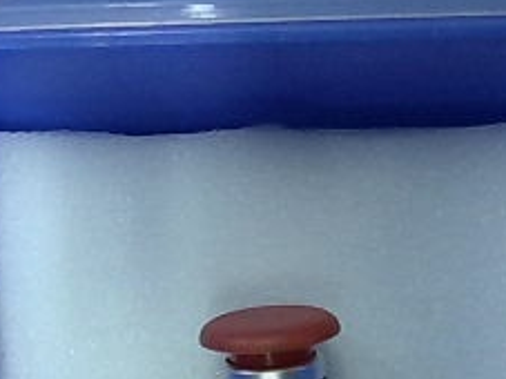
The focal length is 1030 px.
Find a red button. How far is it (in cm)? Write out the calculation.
Location: (264, 337)
Endpoints: (201, 337), (331, 337)
Size in pixels = 331 - 201 = 130 px
Physical size ≈ 3.5 cm
Depth = focal length × physical size / size in pixels = 1030 × 3.5 / 130 = 27.7 cm
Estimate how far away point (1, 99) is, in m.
0.289
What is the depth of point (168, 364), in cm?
30.8
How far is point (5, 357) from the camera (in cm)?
30.7
